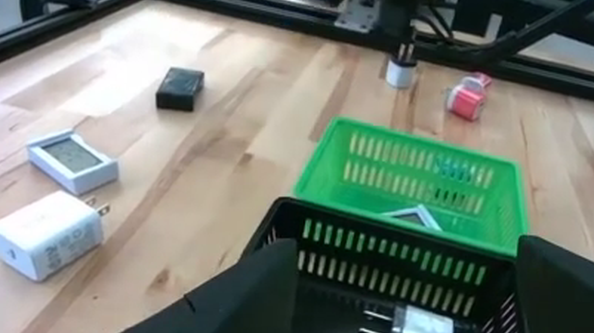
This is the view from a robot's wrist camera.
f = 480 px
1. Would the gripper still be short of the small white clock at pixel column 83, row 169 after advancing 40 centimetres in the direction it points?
no
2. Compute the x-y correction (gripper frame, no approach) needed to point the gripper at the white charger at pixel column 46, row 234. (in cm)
19.2 centimetres to the left; 7.0 centimetres down
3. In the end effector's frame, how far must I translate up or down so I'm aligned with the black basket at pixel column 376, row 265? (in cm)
10.0 centimetres down
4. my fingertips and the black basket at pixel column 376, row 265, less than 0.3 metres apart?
yes
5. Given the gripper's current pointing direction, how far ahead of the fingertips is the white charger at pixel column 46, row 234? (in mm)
144 millimetres
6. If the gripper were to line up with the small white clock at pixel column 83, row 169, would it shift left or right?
left
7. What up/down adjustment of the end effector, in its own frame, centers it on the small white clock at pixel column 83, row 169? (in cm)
5.9 centimetres down
